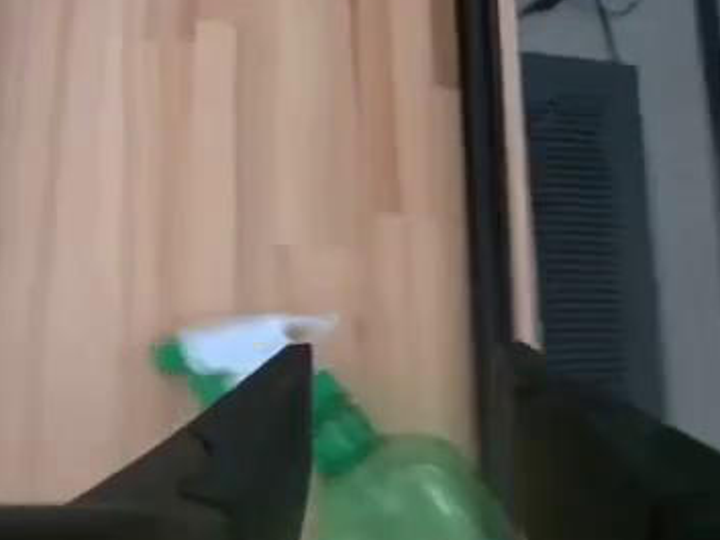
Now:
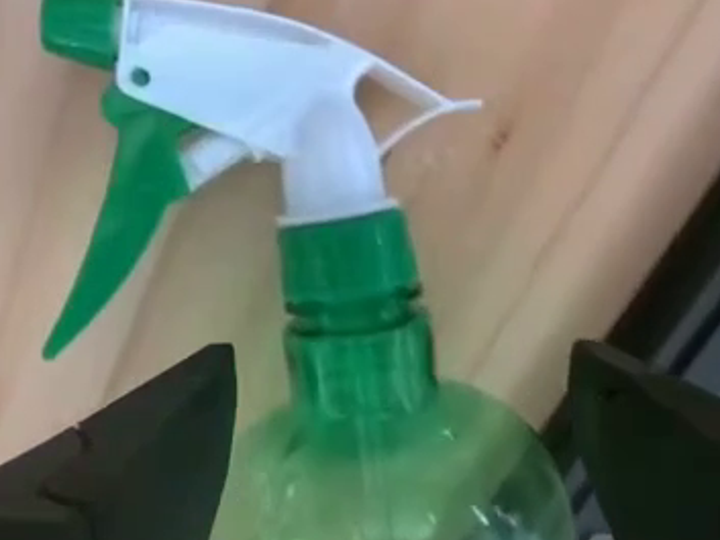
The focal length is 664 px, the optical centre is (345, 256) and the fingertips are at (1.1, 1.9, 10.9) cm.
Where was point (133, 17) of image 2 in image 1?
[187, 341]
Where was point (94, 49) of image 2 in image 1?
[178, 364]
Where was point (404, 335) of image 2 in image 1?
[347, 416]
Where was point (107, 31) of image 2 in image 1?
[179, 354]
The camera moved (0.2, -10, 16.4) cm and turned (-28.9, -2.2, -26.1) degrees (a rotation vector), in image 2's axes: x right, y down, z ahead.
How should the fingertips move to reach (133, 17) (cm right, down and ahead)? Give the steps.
Match in image 1: (187, 341)
Lens distortion: small
Without the rotation = (187, 341) rotated by (28.9, 2.2, 26.1) degrees = (258, -77)
Parallax in x = 258 - 133 = 125 px
Pixels from centre = 258 - 345 = -87 px
Depth = (focal length × move right - pixels from centre × move ahead) / parallax = (664 × 0.2 - (-87) × 16.4) / 125 = (132.8 - (-1426.8)) / 125 = 1559.6 / 125 = 12.5 cm
Right of the camera = (x - centre x) × depth / focal length = (133 - 345) × 12.5 / 664 = -4.0 cm
Down from the camera = (y - centre y) × depth / focal length = (17 - 256) × 12.5 / 664 = -4.5 cm
From the fingertips = (right, down, depth) - fingertips = (-4.0, -4.5, 12.5) - (1.1, 1.9, 10.9) = (-5.1, -6.4, 1.6) cm
Between the fingers? no
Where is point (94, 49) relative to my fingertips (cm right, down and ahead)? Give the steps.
Match in image 1: (178, 364)
Lens distortion: small
Without the rotation = (178, 364) rotated by (28.9, 2.2, 26.1) degrees = (240, -56)
Parallax in x = 240 - 94 = 146 px
Pixels from centre = 240 - 345 = -105 px
Depth = (focal length × move right - pixels from centre × move ahead) / parallax = (664 × 0.2 - (-105) × 16.4) / 146 = (132.8 - (-1722)) / 146 = 1854.8 / 146 = 12.7 cm
Right of the camera = (x - centre x) × depth / focal length = (94 - 345) × 12.7 / 664 = -4.8 cm
Down from the camera = (y - centre y) × depth / focal length = (49 - 256) × 12.7 / 664 = -4.0 cm
From the fingertips = (right, down, depth) - fingertips = (-4.8, -4.0, 12.7) - (1.1, 1.9, 10.9) = (-5.9, -5.9, 1.8) cm
Between the fingers? no
